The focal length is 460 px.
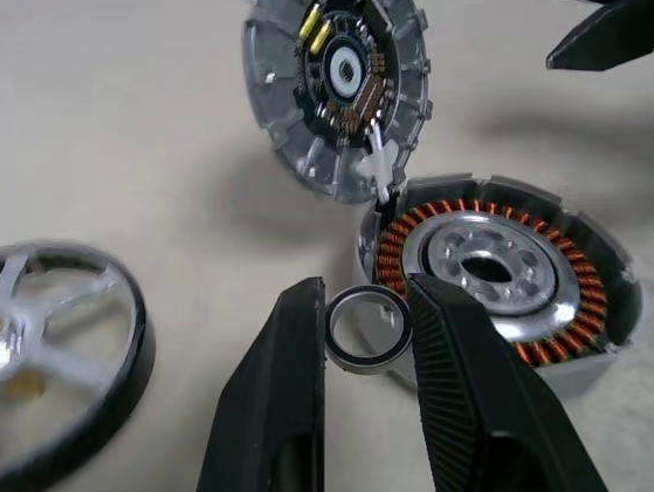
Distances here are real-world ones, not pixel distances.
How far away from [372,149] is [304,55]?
0.043m

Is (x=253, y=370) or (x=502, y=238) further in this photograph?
(x=502, y=238)

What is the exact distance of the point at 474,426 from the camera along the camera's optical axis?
6.1 centimetres

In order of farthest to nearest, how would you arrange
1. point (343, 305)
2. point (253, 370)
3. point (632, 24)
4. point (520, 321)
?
1. point (632, 24)
2. point (520, 321)
3. point (343, 305)
4. point (253, 370)

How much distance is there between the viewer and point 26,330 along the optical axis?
0.128m

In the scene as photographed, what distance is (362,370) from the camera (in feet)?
0.319

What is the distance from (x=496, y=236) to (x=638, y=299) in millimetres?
49

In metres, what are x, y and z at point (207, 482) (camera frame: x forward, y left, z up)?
(0.056, 0.015, -0.029)

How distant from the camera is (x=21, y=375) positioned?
0.443 feet

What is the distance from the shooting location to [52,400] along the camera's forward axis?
0.143m

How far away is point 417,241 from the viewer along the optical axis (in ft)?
0.549

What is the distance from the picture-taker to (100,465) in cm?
12.8

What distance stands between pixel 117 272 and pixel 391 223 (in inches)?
4.12

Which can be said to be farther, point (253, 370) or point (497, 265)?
point (497, 265)

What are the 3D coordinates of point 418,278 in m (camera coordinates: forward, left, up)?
(0.097, -0.019, -0.007)

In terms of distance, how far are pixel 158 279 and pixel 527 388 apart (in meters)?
0.148

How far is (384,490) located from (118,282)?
11.2 centimetres

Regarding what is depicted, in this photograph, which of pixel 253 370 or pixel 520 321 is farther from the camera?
pixel 520 321

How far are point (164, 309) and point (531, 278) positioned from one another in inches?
5.13

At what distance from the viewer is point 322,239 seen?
201mm

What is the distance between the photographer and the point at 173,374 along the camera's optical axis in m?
0.150

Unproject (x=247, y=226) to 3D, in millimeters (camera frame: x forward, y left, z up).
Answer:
(204, 35, 8)

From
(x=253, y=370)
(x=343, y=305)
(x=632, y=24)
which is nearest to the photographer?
(x=253, y=370)
